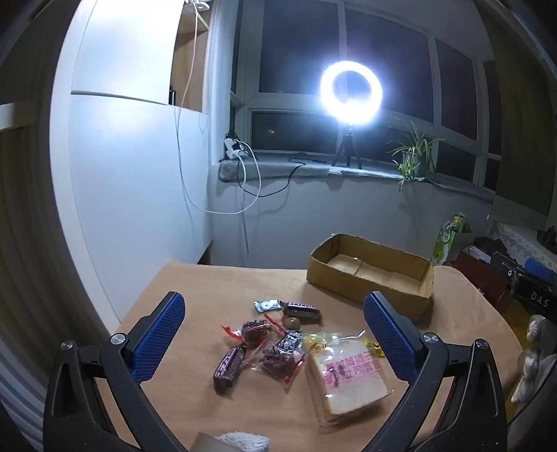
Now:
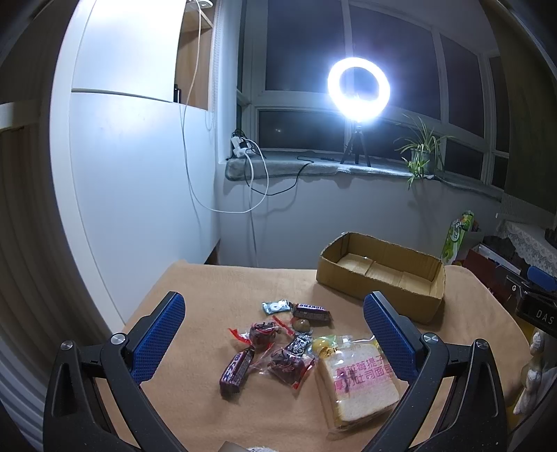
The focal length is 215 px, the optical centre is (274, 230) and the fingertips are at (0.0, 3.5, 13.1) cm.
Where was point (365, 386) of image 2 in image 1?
[354, 381]
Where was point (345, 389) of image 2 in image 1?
[334, 384]
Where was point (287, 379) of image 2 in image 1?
[278, 374]
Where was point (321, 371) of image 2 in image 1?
[311, 367]
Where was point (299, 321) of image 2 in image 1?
[290, 319]
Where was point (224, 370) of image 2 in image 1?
[218, 366]
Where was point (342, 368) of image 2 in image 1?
[331, 363]
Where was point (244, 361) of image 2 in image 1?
[237, 356]
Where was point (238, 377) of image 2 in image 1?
[231, 372]
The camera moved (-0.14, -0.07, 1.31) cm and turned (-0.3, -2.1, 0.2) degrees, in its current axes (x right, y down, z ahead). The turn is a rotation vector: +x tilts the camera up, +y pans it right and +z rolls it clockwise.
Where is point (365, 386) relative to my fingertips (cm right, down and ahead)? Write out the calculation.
In image 1: (354, 381)
Lens distortion: too large to triangulate
Estimated depth ≈ 18.3 cm
Right of the camera ≈ 10.5 cm
Down from the camera ≈ 18.1 cm
Offset = (right, down, depth) - fingertips = (10.5, 18.1, 18.3) - (0.0, 3.5, 13.1) = (10.5, 14.6, 5.2) cm
Between the fingers? no
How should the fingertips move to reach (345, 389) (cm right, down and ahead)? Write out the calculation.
In image 1: (334, 384)
Lens distortion: too large to triangulate
Estimated depth ≈ 18.4 cm
Right of the camera ≈ 8.1 cm
Down from the camera ≈ 18.1 cm
Offset = (right, down, depth) - fingertips = (8.1, 18.1, 18.4) - (0.0, 3.5, 13.1) = (8.1, 14.6, 5.3) cm
Between the fingers? no
